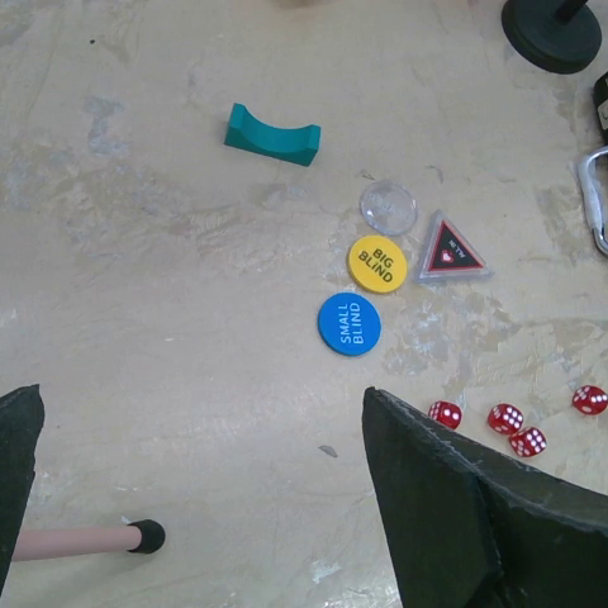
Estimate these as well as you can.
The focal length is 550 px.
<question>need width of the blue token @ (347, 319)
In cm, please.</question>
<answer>4.8 cm</answer>
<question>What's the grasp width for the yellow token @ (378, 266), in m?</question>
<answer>0.049 m</answer>
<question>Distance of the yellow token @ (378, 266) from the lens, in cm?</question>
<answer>43.9 cm</answer>
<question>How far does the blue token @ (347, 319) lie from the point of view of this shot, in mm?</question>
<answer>418 mm</answer>
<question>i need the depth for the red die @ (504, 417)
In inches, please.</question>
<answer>16.0 in</answer>
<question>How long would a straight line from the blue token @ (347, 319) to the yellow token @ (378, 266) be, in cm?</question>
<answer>5.6 cm</answer>
